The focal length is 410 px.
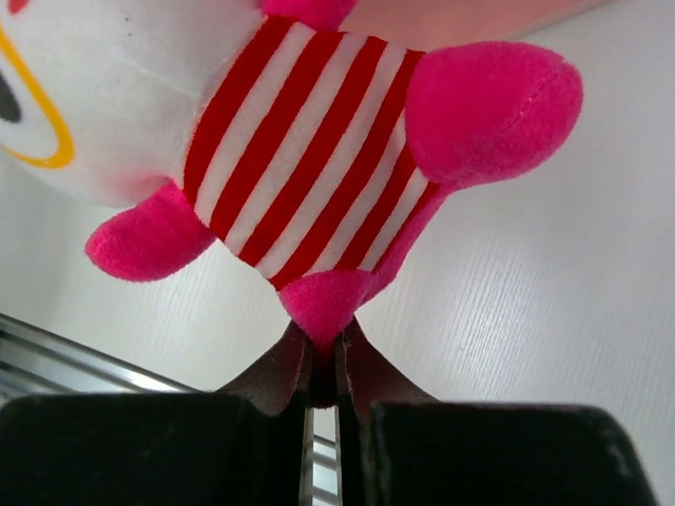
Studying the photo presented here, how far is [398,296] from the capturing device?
1.134 ft

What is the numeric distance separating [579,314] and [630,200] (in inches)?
3.77

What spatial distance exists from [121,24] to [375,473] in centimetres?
9.8

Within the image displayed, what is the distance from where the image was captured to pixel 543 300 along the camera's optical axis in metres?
0.327

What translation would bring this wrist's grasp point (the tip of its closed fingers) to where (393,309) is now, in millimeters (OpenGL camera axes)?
(51, -24, -197)

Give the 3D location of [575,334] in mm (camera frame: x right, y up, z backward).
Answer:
(188, -62, -323)

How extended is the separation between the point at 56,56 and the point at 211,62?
33 mm

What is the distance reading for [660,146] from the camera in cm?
31.1

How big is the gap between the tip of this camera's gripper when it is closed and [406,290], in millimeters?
205

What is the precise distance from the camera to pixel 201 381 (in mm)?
376

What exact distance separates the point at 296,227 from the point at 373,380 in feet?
0.144

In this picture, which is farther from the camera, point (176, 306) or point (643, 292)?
point (176, 306)

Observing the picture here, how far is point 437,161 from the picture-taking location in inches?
3.80

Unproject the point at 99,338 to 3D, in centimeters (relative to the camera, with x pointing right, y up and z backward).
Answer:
(-22.8, -7.9, -39.2)

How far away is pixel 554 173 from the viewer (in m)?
0.323

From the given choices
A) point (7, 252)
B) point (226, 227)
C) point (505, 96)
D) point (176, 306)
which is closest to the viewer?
point (505, 96)

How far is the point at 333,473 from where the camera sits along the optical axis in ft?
0.195

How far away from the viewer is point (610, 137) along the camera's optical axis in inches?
12.45

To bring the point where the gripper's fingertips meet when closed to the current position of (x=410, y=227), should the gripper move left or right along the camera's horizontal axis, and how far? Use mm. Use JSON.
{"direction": "right", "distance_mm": 23}

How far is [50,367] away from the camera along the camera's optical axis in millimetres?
402

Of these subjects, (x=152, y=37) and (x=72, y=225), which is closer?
(x=152, y=37)

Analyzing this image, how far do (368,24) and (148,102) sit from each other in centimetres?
27.7

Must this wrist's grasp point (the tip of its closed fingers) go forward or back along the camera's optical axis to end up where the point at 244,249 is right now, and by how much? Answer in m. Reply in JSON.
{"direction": "back", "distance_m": 0.039}

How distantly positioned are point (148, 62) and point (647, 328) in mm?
372

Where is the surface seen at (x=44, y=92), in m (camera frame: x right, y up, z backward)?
(-0.067, 0.038, -0.093)

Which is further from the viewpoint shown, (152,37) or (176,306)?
(176,306)

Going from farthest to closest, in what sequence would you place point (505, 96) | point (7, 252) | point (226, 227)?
point (7, 252) → point (226, 227) → point (505, 96)
